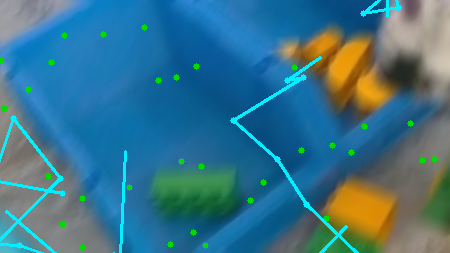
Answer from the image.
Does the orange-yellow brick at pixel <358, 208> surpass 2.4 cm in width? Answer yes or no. yes
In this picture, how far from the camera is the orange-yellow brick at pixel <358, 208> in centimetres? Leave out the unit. 44.7
